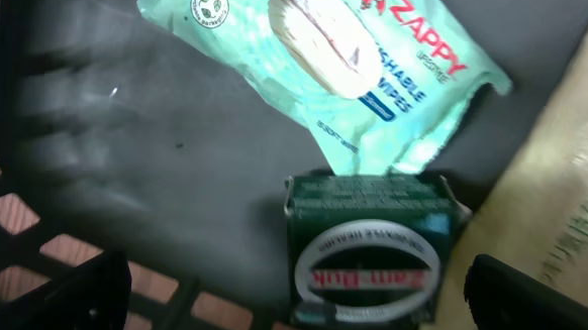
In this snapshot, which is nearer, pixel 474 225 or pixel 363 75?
pixel 363 75

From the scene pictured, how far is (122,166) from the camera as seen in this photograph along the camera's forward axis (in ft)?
0.509

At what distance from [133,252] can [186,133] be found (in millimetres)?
61

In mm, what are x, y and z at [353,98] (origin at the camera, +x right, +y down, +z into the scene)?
(21, -23, 114)

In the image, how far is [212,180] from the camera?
0.153 m

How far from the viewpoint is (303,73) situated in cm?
11.3

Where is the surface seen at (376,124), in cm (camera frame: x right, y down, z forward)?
(3.0, -1.5, 12.0)

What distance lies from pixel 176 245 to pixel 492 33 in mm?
166

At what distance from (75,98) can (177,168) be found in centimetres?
5.4

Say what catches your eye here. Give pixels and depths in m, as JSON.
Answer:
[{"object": "green box", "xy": [369, 249], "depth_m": 0.118}, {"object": "wipes pack", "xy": [323, 46], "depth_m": 0.110}]

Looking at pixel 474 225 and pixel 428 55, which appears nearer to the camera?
pixel 428 55

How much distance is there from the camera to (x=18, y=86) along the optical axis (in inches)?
5.60

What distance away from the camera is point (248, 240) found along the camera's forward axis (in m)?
0.156

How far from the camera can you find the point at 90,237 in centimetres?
15.1

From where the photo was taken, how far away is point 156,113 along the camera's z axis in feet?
0.488

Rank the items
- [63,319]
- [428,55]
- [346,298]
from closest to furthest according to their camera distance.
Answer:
[63,319], [428,55], [346,298]

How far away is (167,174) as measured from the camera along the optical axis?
0.507 ft

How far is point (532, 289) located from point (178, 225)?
14.0 centimetres
